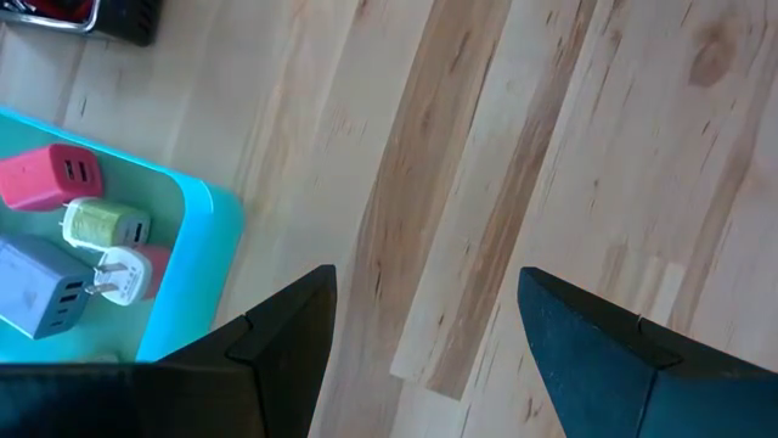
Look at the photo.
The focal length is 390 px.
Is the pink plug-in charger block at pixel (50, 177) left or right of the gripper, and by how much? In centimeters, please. Left 21.4 centimeters.
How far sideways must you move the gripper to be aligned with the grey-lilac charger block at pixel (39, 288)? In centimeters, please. Left 22.6 centimeters.
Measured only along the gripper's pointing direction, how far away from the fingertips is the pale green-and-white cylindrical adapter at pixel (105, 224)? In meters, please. 0.119 meters.
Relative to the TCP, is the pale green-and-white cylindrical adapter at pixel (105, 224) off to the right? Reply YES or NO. NO.
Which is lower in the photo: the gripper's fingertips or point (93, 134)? The gripper's fingertips.
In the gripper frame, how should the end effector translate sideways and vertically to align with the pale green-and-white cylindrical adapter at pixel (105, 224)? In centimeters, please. Left 18.0 centimeters and down 2.4 centimeters.
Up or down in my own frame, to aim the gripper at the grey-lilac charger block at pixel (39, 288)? Down.
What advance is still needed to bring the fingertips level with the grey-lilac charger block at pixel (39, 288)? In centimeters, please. 11.2 centimeters.
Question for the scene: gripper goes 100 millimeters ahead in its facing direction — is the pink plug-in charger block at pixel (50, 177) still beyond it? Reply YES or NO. YES.
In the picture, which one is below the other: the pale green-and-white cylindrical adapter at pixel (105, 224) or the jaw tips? The jaw tips.
